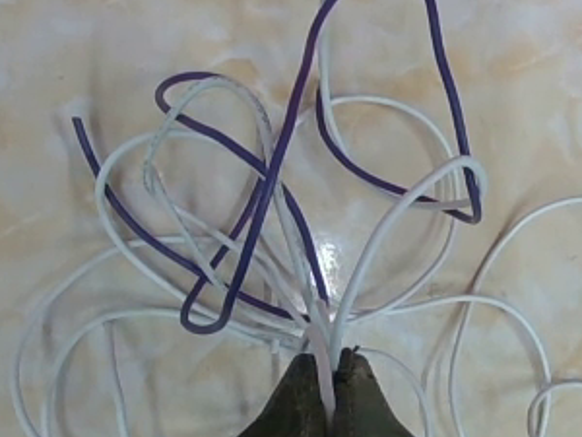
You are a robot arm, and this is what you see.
Comparing how far the point at (303, 325) and the point at (565, 35) are from the camera, the farther is the point at (565, 35).
Given the point at (468, 121) and the point at (59, 309), the farther one from the lens is the point at (468, 121).
From the viewpoint of this photo, the point at (528, 160) is twenty-two centimetres away.
Taking depth into account, the point at (528, 160) and the point at (468, 121) are two centimetres apart.
The point at (291, 150) sits nineteen centimetres from the camera.
Along the camera's viewing axis, the point at (503, 164) is twenty-one centimetres out.
